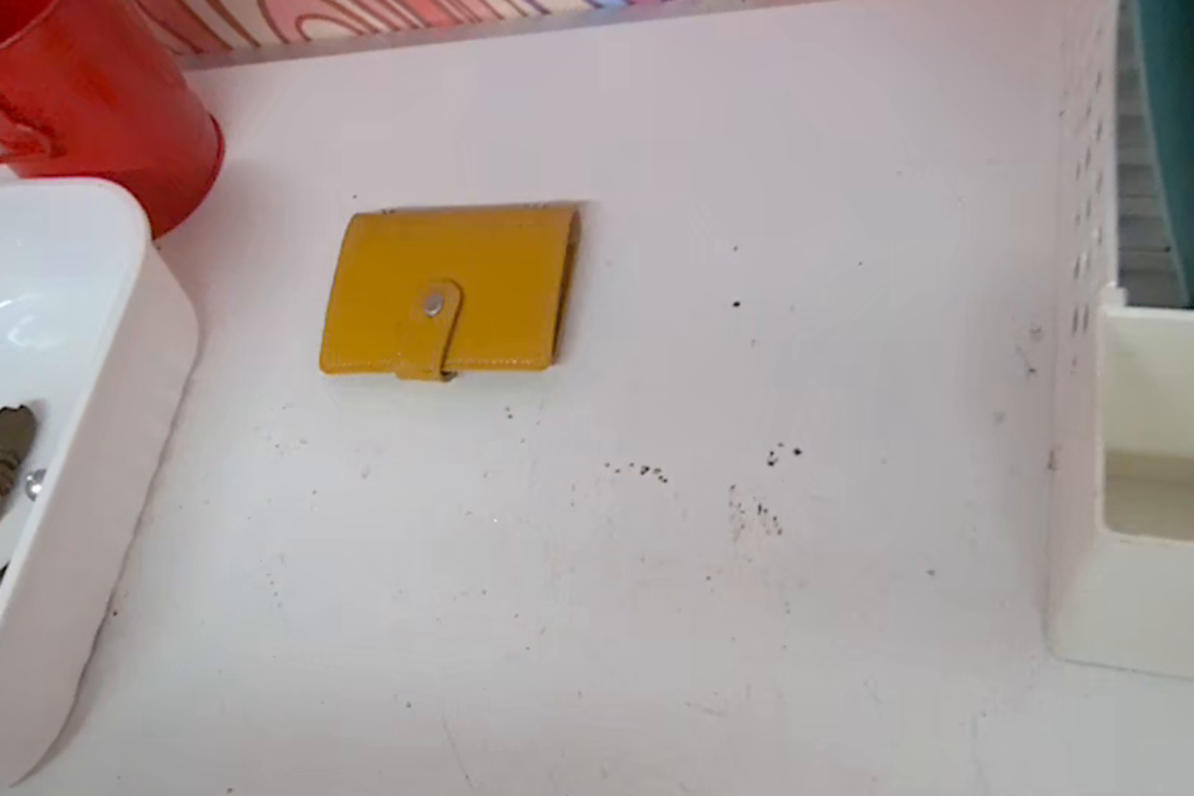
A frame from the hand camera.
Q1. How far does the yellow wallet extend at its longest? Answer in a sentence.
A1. It comes to about 10.6 cm.

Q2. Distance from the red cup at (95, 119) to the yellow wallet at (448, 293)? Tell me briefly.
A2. 18.3 cm

